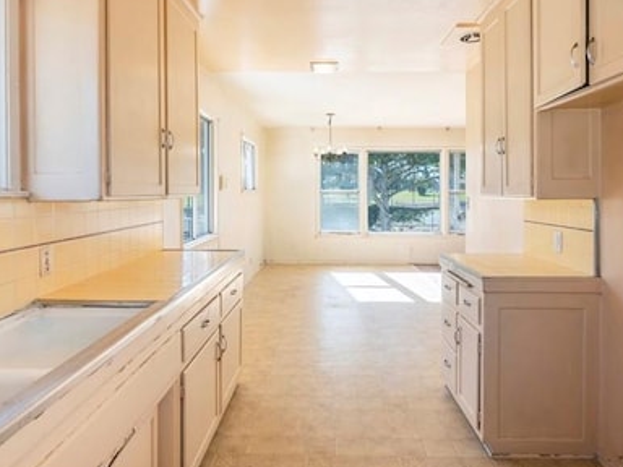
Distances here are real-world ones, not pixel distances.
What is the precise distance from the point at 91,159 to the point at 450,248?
7.86 meters

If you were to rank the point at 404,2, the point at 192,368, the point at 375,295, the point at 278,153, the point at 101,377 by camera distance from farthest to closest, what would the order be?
the point at 278,153
the point at 375,295
the point at 404,2
the point at 192,368
the point at 101,377

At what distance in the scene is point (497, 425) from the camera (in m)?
2.53

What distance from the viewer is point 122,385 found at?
4.75 ft

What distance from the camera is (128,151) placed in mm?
2073

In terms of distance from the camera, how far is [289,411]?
307 cm

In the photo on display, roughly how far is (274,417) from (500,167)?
1.99 metres

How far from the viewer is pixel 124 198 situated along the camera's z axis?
2052 mm

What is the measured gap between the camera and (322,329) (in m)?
4.80

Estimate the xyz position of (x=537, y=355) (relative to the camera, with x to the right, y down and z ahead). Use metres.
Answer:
(1.14, 0.61, 2.48)

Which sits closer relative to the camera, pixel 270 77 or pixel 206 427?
pixel 206 427

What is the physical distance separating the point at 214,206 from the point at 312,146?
3.76 m

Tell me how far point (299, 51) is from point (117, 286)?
236 cm

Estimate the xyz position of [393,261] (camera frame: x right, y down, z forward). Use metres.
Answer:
(1.50, 0.50, 8.92)

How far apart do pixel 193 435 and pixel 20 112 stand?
1.52m

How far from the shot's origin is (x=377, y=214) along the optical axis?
9016mm

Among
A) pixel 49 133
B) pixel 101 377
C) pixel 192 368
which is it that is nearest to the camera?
pixel 101 377

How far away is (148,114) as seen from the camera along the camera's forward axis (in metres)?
2.29

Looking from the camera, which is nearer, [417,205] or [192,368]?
[192,368]

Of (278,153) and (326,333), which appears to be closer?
(326,333)

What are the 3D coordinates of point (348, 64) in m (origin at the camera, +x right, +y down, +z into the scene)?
(0.31, -1.46, 4.05)

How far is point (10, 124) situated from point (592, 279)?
2664 mm

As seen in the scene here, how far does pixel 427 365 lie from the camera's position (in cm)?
383
